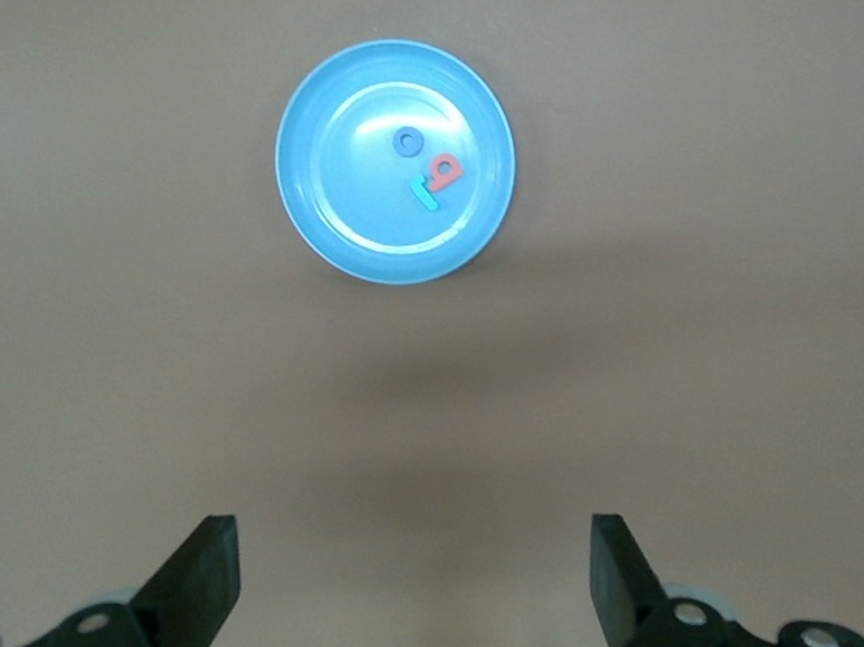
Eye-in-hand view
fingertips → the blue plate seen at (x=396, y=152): 40 centimeters
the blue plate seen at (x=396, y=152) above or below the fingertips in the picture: above
